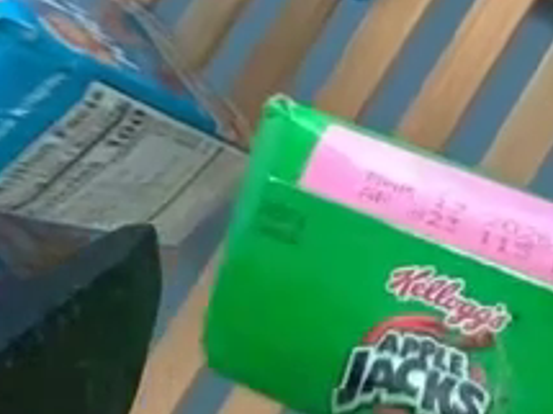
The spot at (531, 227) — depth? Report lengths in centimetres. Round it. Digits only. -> 11
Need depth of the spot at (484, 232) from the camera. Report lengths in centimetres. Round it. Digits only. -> 11
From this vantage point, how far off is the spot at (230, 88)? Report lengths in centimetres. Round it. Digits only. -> 26
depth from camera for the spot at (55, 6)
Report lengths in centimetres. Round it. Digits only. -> 17
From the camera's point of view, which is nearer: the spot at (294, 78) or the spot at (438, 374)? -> spot at (438, 374)
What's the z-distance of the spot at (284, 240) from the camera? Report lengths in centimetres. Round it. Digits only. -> 12
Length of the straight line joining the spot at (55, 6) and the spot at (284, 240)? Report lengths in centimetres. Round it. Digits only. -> 8
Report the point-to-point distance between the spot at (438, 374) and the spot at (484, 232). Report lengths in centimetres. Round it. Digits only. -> 2
